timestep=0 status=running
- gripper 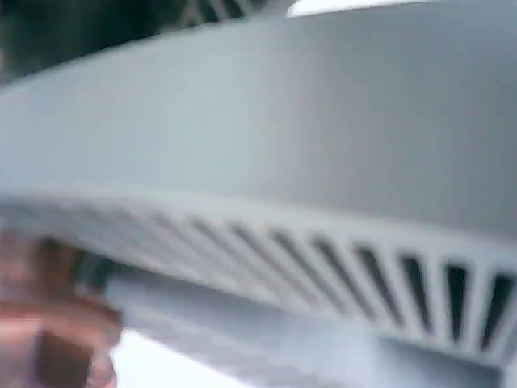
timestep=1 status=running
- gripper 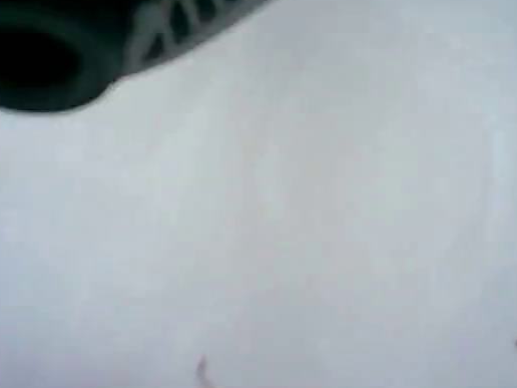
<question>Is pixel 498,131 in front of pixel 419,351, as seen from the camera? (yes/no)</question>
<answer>yes</answer>
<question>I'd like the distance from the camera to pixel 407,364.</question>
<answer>Its depth is about 25 centimetres.</answer>
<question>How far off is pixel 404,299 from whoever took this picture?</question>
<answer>Pixel 404,299 sits about 23 centimetres away.</answer>
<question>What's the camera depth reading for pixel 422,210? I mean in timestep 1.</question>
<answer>That's 22 centimetres.</answer>
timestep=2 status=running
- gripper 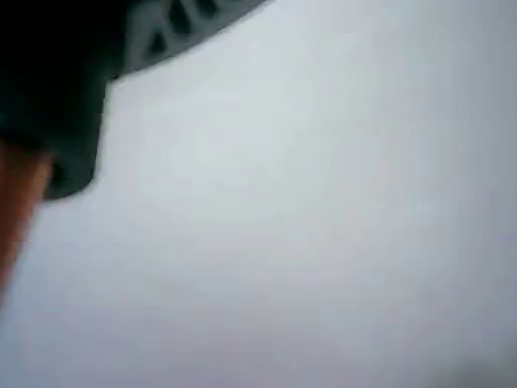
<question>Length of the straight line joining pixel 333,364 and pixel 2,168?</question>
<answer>That's roughly 27 centimetres.</answer>
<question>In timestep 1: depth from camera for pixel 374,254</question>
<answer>Somewhere near 23 centimetres.</answer>
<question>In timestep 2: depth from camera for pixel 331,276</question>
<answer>The camera is 31 centimetres from pixel 331,276.</answer>
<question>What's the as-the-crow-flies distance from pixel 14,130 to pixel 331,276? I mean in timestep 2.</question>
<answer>Straight line: 26 centimetres.</answer>
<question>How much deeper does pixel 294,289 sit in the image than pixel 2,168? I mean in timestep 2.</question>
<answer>Pixel 294,289 sits 24 centimetres further back.</answer>
